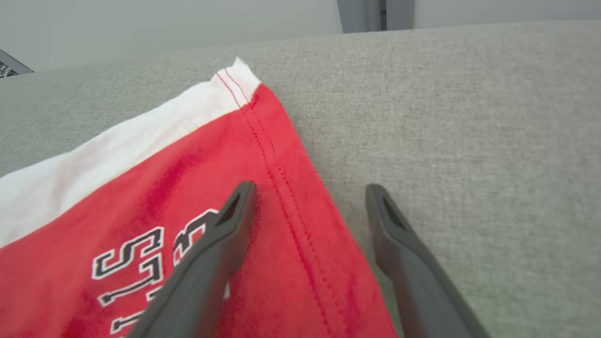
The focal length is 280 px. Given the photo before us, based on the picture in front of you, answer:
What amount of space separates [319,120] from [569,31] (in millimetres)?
136

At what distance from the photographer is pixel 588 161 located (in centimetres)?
9.4

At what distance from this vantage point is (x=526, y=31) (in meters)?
0.138

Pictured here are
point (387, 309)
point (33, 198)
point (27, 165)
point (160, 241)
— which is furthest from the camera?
point (27, 165)

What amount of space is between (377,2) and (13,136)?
442 millimetres

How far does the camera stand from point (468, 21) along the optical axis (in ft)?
1.272

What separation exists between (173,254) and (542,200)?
5.31 inches

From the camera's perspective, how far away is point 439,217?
0.098 metres

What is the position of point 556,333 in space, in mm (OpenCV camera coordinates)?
(74, 48, 73)

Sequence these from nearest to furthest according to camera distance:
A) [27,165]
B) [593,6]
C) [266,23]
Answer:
[27,165] < [593,6] < [266,23]

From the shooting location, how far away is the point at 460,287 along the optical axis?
8.6 cm

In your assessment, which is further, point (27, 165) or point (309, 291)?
point (27, 165)

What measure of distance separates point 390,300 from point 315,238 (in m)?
0.032

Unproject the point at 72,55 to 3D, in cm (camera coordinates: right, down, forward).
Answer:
(-56.6, -28.2, 70.7)

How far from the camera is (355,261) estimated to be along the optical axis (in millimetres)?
91

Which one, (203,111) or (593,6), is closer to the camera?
(203,111)

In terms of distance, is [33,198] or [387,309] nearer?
[387,309]

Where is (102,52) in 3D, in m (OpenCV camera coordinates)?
(-0.458, -0.269, 0.661)

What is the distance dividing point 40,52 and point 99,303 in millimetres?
937

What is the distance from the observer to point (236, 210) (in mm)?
90

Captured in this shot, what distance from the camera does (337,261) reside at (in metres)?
0.092

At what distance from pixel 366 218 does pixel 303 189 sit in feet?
0.087

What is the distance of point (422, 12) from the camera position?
15.55 inches
